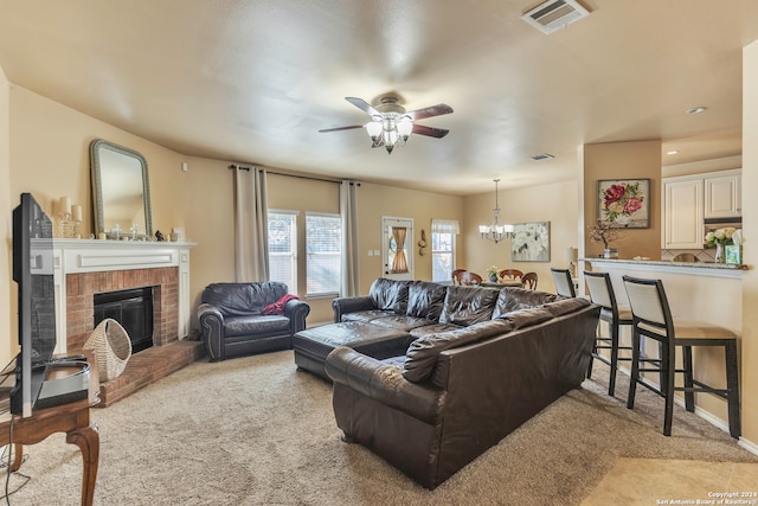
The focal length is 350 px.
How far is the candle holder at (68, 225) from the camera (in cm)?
321.9
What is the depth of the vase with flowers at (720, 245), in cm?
260.0
